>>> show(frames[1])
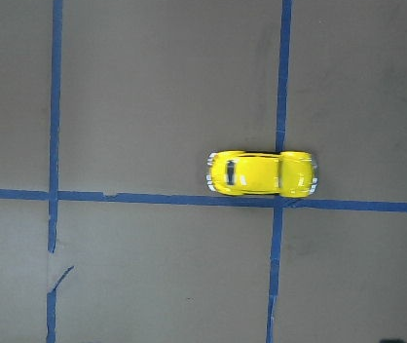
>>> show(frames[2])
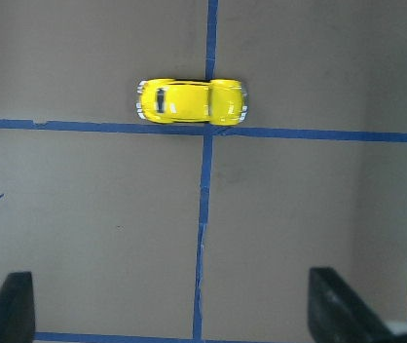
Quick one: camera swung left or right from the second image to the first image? Left.
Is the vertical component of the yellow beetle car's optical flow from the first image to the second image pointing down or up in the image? Up.
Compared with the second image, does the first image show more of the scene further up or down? Up.
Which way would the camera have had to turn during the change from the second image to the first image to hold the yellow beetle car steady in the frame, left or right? Right.
